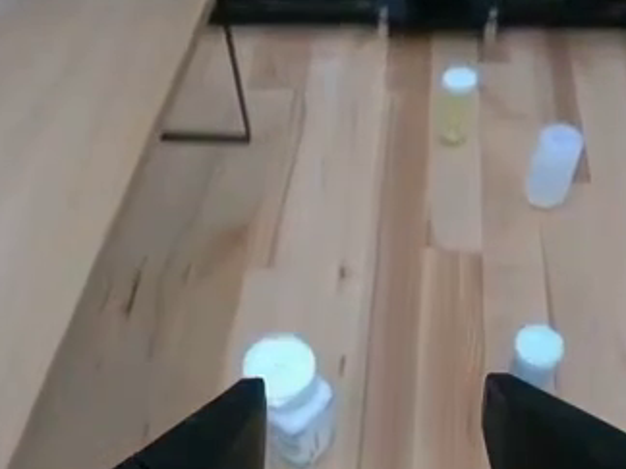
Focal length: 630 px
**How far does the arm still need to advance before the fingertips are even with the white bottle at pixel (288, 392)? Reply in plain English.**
Around 7.4 inches to go.

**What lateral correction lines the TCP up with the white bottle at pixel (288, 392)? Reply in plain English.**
1.0 inches left.

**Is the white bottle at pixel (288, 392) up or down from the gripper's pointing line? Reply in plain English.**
Shift down.

